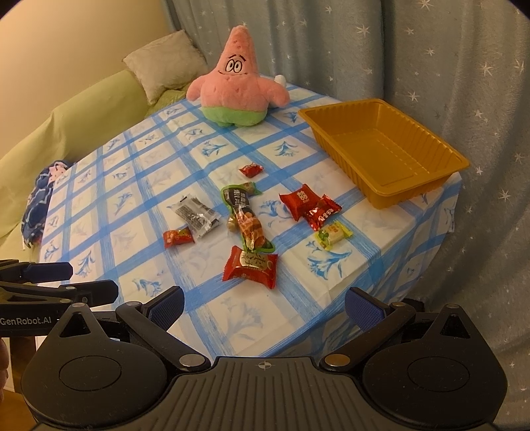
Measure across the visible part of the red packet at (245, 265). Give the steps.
Physical size ≈ 6.2 cm
Opposite edges: (226, 262), (276, 271)
Size in the image = √((276 − 226)² + (271 − 262)²) = 51 px
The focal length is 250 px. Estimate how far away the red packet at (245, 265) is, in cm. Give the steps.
Distance from the camera = focal length × physical size ÷ size in the image = 250 × 6.2 ÷ 51 = 30.4 cm
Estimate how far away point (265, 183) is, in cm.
41.5
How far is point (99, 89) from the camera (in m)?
1.10
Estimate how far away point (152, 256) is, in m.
0.36
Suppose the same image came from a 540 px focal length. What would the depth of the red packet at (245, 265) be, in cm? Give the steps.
Distance from the camera = focal length × physical size ÷ size in the image = 540 × 6.2 ÷ 51 = 65.6 cm
